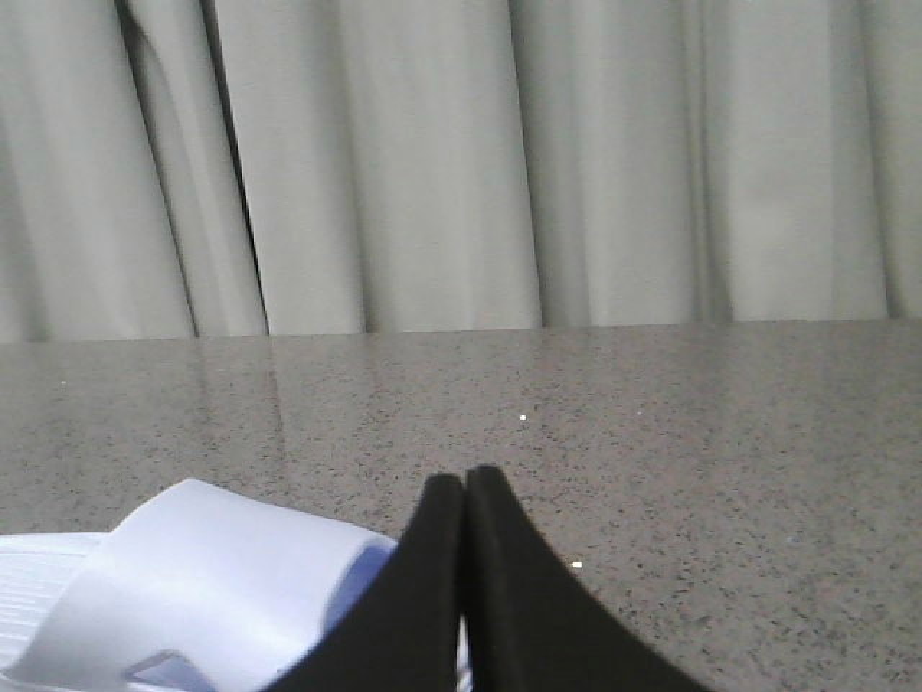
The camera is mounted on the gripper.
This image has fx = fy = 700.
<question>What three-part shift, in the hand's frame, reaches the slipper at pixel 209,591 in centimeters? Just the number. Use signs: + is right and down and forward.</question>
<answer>(-7.8, +8.0, +7.8)</answer>
